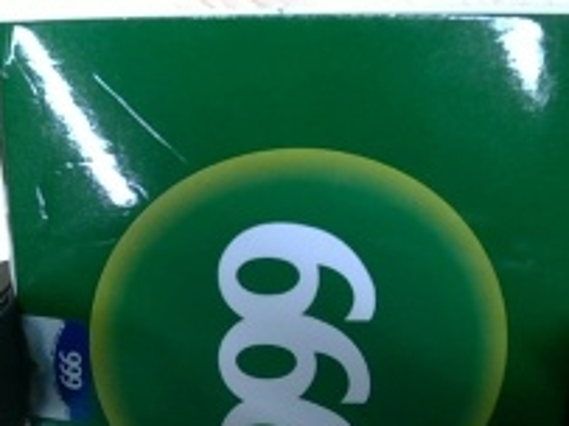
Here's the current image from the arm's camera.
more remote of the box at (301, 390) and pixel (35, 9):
pixel (35, 9)
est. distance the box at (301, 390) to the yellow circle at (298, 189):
2.5 centimetres
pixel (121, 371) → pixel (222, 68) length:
3.9 centimetres
